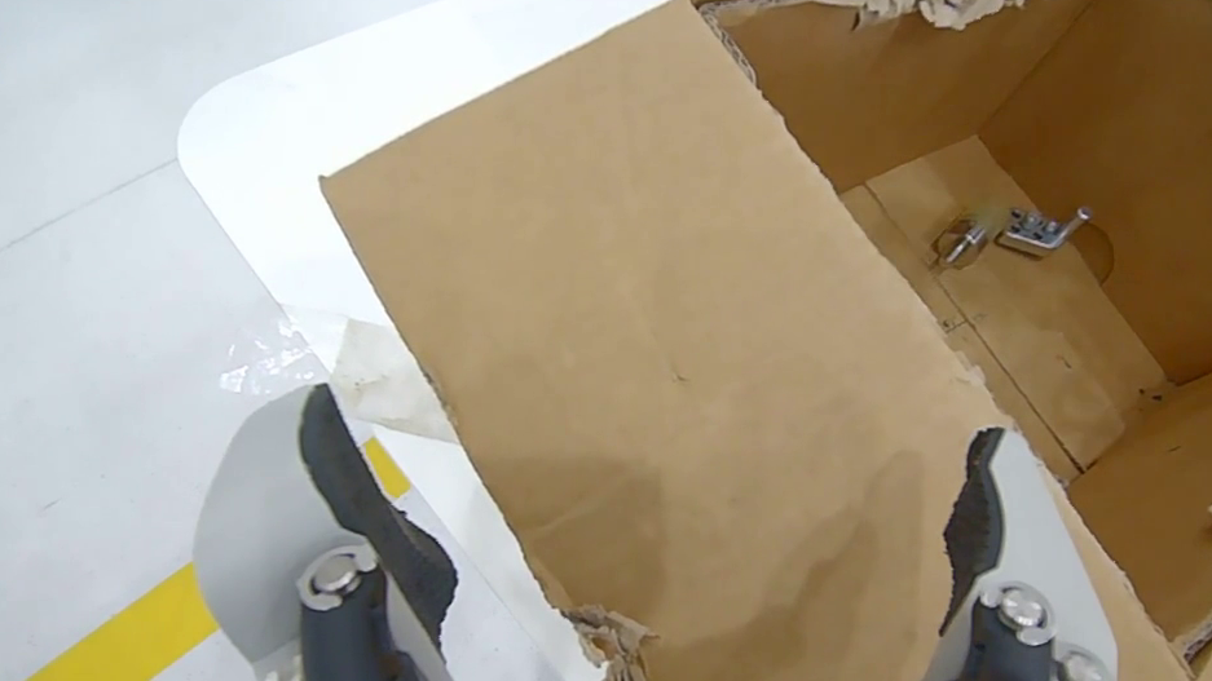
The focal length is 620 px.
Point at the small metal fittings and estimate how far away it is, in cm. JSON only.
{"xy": [1012, 237], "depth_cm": 38.3}
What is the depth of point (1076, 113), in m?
0.367
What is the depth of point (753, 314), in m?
0.158
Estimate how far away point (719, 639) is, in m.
0.139
